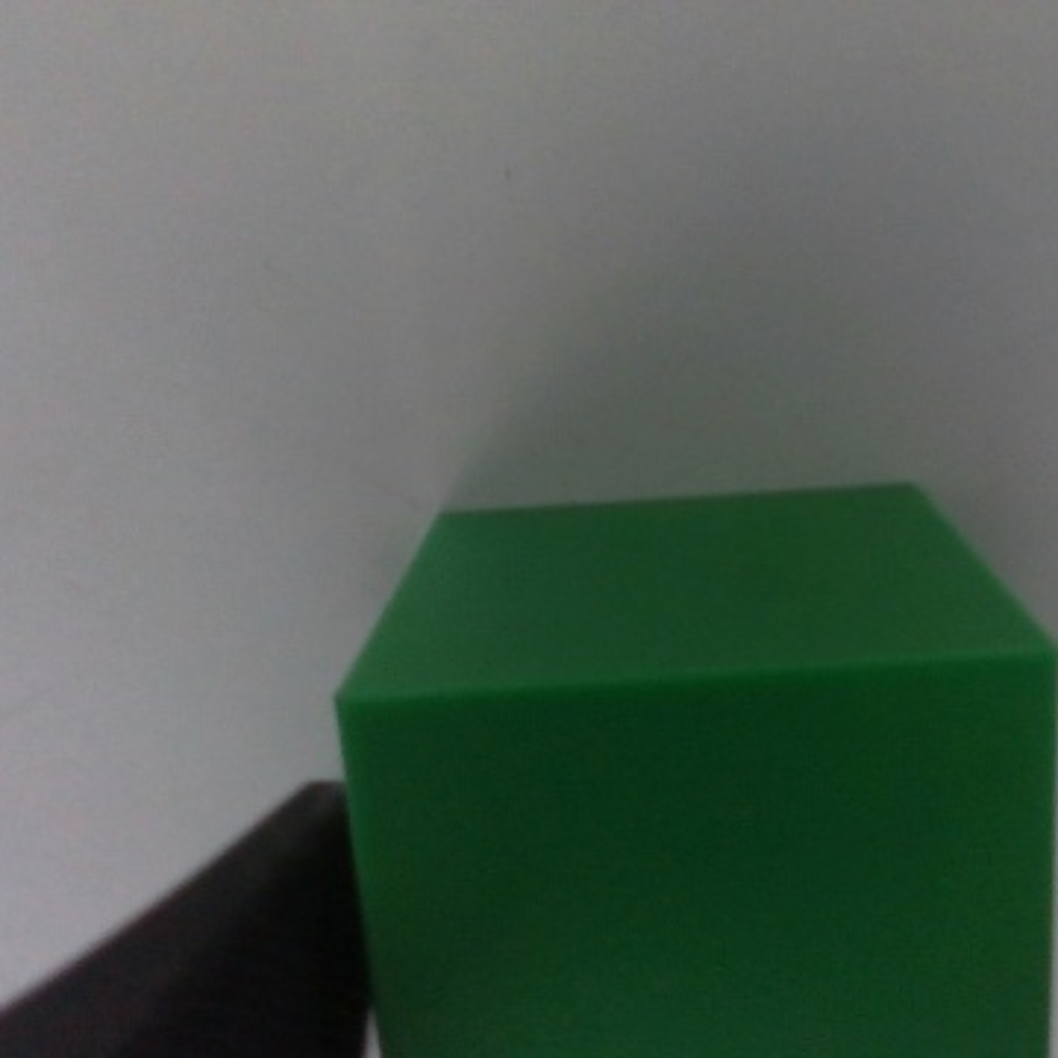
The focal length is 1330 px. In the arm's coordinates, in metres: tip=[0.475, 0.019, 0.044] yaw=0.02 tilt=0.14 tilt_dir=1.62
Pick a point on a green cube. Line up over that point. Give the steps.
Green cube: pixel (700, 700)
Spot straight below the gripper: (759, 884)
Offset right in the image ≈ -0.006 m
Offset up in the image ≈ 0.024 m
Image right, in the arm's axes = (cos(yaw), sin(yaw)) = (cos(0.02), sin(0.02)) = (1.000, 0.020)
Image up, in the arm's axes = (-sin(yaw), cos(yaw)) = (-0.020, 1.000)
Move = offset right × image right + offset up × image up = -0.006 × (1.000, 0.020) + 0.024 × (-0.020, 1.000) = (-0.006, 0.024) m
Target = tip + move = (0.475, 0.019) + (-0.006, 0.024) = (0.469, 0.043) m
Distance to move = √((-0.006)² + 0.024²) = 0.025 m
Lined up before moving (within 0.02 m)? 0.025 ≥ 0.02, so no
